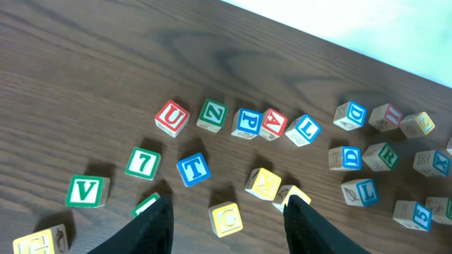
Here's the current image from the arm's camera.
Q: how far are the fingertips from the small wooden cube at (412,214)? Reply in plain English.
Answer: Looks like 13.9 inches.
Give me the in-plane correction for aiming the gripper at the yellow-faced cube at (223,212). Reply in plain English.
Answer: Move 0.2 inches left and 4.9 inches down to align with the yellow-faced cube at (223,212).
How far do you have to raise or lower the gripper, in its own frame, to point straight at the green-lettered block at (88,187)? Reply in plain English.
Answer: The TCP, moving up or down in the gripper's own frame to center on the green-lettered block at (88,187), needs to go 3.3 inches down.
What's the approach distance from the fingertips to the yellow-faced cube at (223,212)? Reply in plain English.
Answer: The yellow-faced cube at (223,212) is 4.6 inches ahead.
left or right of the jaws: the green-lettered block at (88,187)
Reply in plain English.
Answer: Hmm, left.
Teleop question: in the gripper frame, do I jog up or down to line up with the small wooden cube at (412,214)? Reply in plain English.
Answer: To aim directly at the small wooden cube at (412,214), the end effector must shift, in its own frame, down.
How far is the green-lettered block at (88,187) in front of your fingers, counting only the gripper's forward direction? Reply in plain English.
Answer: About 4.3 inches.
